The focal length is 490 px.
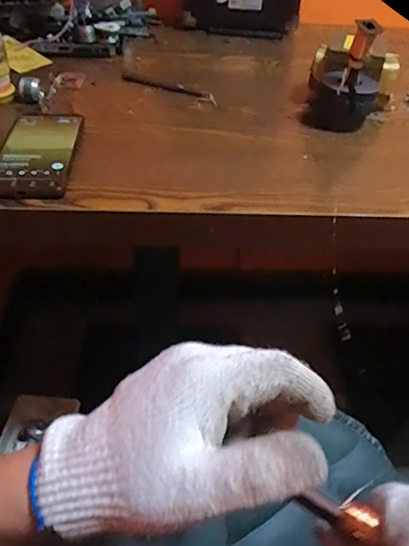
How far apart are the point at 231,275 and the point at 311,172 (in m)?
0.727

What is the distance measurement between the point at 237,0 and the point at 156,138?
0.409 metres

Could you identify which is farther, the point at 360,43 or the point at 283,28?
the point at 283,28

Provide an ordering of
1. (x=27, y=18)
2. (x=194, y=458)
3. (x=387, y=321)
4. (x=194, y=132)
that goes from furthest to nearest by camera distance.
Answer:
(x=387, y=321) → (x=27, y=18) → (x=194, y=132) → (x=194, y=458)

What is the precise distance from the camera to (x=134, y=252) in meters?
0.995

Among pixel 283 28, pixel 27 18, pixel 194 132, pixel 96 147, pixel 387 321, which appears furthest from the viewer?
pixel 387 321

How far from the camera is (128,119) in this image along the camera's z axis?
21.53 inches

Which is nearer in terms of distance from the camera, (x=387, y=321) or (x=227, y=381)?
(x=227, y=381)

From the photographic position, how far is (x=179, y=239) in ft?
3.449

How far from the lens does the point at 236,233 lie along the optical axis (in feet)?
3.804

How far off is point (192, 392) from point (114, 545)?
0.555ft

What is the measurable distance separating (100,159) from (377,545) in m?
0.388

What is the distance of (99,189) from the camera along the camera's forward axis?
445mm

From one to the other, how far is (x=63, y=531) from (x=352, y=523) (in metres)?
0.147

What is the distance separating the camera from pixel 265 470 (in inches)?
8.48

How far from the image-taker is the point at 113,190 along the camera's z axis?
44.8 cm

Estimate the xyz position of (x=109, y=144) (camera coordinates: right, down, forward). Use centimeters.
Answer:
(-9.8, -13.3, 50.1)

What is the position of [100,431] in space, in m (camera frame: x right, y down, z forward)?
(-0.054, 0.082, 0.253)

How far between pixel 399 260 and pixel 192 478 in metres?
1.125

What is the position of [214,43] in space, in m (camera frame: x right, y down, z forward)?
(0.017, -0.369, 0.782)

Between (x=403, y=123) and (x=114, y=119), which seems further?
(x=403, y=123)

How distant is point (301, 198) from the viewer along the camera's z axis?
466 millimetres

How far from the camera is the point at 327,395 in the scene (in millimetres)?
264
